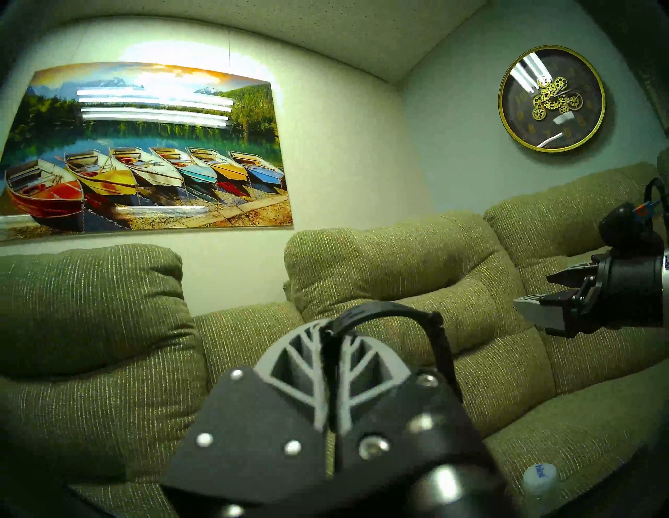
pixel (413, 251)-pixel (207, 253) closer to camera	Pixel (413, 251)
pixel (243, 55) depth estimate	119.7 cm
distance camera to pixel (425, 16)	130.1 cm
nearest pick (pixel (224, 96), pixel (473, 271))	Pixel (473, 271)
lens-to-pixel (294, 446) distance	5.4 cm
measured distance pixel (207, 253) to pixel (224, 96)	75.0 cm
pixel (243, 55) to pixel (294, 446) straight line	166.7 cm
